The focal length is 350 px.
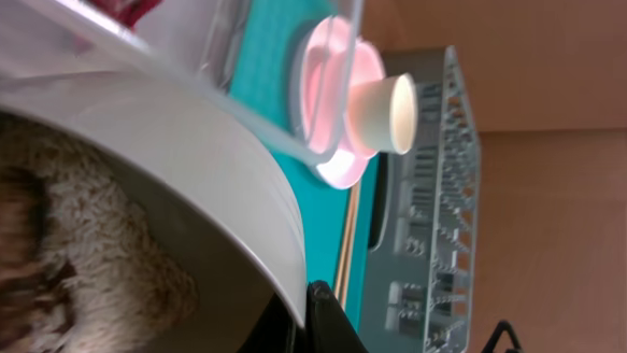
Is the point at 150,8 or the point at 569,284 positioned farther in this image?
the point at 569,284

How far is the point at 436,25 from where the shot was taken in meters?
0.66

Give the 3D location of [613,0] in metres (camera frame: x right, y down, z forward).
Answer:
(0.463, -0.272, 0.544)

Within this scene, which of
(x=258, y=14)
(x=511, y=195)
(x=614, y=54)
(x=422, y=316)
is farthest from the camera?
(x=511, y=195)

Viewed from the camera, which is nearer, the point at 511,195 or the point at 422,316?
the point at 422,316

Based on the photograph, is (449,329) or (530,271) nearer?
(449,329)

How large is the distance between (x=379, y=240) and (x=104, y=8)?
0.41m

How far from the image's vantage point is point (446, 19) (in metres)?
0.64

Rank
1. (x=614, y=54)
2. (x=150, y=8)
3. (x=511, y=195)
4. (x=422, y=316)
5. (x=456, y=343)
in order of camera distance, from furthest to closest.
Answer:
1. (x=511, y=195)
2. (x=456, y=343)
3. (x=614, y=54)
4. (x=422, y=316)
5. (x=150, y=8)

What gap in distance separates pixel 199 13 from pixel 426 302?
40.3 centimetres

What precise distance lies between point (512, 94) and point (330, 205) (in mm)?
693

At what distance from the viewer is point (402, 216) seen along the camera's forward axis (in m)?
0.48

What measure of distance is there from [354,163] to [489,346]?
1.192 ft

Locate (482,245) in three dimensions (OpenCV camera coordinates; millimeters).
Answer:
(522, 214, 1094)

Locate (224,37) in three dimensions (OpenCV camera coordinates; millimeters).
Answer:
(-66, -103, 254)

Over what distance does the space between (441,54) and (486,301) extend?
0.84 metres

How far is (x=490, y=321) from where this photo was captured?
1.04m

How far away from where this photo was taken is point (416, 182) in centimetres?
48.6

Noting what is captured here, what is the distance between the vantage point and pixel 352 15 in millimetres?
214

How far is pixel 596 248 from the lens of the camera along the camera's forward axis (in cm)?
96.3

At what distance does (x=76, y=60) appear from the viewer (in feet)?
0.56

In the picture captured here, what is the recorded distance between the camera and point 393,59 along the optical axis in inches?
21.65

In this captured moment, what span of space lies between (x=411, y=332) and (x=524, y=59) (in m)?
0.60
